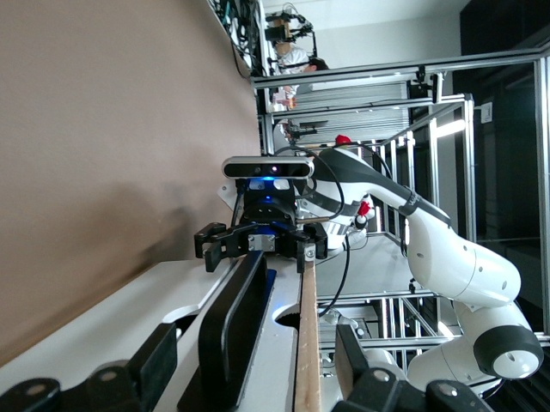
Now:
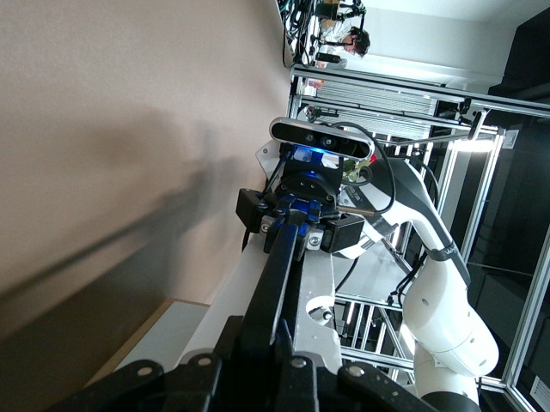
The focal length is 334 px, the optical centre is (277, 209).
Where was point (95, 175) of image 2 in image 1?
[42, 106]
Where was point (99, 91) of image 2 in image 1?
[29, 29]
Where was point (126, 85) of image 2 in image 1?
[59, 35]
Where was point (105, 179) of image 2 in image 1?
[54, 114]
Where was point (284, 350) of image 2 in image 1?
on the gripper
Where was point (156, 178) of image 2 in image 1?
[114, 135]
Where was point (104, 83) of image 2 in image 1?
[34, 25]
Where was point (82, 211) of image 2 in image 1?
[35, 135]
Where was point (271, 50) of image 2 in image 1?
[222, 57]
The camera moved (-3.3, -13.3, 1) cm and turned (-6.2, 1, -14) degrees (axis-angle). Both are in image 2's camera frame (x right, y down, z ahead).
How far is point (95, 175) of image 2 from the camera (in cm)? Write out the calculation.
Match in image 1: (42, 106)
Lens distortion: small
Without the rotation = (42, 106) rotated by (6.2, -1, 14) degrees = (60, 5)
Shift in y = 5 - 175 = -170 px
Pixels from centre = 5 - 209 = -204 px
Depth = (focal length × move down - pixels from centre × move ahead) / shift = (334 × (-13.3) - (-204) × 1) / (-170) = (-4442.2 - (-204)) / (-170) = -4238.2 / (-170) = 24.9 cm
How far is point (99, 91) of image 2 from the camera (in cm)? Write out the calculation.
Match in image 1: (29, 29)
Lens distortion: small
Without the rotation = (29, 29) rotated by (6.2, -1, 14) degrees = (60, -86)
Shift in y = -86 - 91 = -177 px
Pixels from centre = -86 - 209 = -295 px
Depth = (focal length × move down - pixels from centre × move ahead) / shift = (334 × (-13.3) - (-295) × 1) / (-177) = (-4442.2 - (-295)) / (-177) = -4147.2 / (-177) = 23.4 cm
